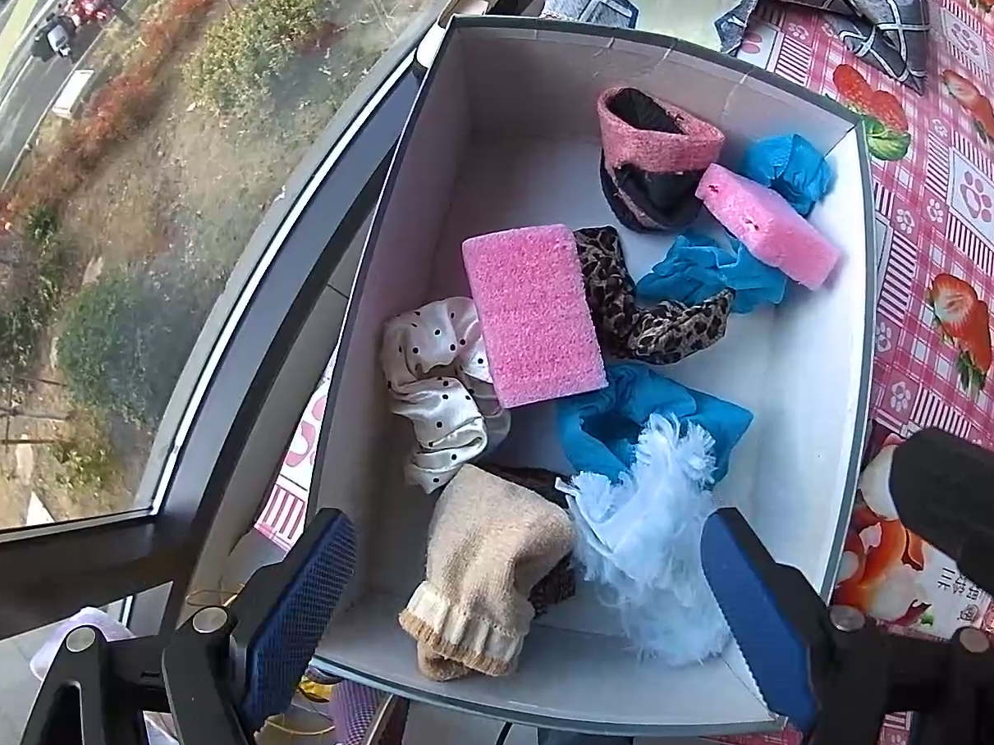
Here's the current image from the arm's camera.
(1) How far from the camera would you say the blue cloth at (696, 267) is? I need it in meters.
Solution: 0.234 m
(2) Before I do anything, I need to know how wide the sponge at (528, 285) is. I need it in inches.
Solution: 1.8 in
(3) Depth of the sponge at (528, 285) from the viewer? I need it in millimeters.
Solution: 209 mm
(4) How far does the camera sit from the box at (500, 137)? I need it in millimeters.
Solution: 278 mm
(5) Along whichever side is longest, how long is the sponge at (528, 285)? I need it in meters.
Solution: 0.074 m
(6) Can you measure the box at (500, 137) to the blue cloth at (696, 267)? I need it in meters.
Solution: 0.141 m
